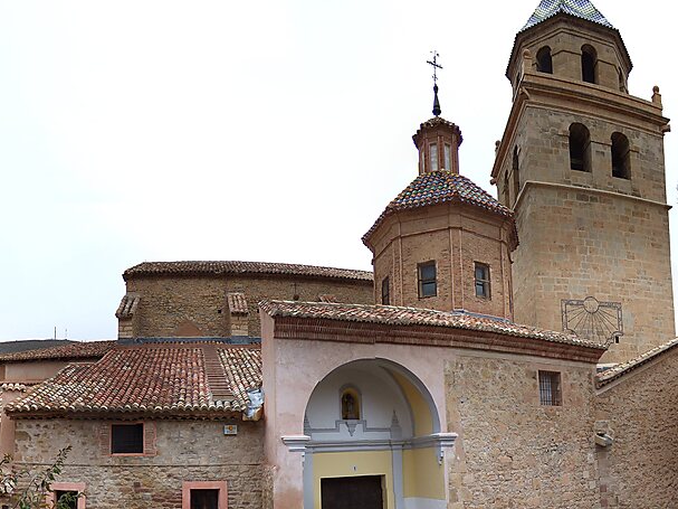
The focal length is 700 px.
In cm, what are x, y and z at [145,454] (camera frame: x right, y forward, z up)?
(-360, 1284, -373)

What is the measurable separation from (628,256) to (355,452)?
13297 millimetres

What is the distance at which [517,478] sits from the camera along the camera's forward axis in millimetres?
13886

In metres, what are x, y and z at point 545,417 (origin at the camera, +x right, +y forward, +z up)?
(4.29, 14.76, -3.39)

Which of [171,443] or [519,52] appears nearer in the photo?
[171,443]

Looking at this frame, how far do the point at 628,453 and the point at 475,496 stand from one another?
5.33 m

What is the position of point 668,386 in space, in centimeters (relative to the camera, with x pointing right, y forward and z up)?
(816, 1776, -327)

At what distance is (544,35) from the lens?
2384 centimetres

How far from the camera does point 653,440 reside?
1721cm

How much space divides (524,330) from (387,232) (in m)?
4.92

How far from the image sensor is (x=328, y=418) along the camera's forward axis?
13707 millimetres

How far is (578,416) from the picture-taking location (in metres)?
15.5

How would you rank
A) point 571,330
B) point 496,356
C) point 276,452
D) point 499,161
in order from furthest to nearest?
point 499,161
point 571,330
point 496,356
point 276,452

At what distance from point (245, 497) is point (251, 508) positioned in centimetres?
24

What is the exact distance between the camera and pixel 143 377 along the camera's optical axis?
14719 mm

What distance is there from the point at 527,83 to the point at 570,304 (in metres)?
7.05

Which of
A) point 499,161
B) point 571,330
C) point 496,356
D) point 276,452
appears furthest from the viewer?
point 499,161

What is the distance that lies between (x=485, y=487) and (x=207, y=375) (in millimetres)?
6128

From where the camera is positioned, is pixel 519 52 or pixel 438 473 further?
pixel 519 52

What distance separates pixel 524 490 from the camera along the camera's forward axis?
13948mm

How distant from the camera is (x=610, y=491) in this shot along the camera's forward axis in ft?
52.3

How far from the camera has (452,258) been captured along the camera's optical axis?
17.3 m

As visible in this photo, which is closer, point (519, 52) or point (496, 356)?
point (496, 356)
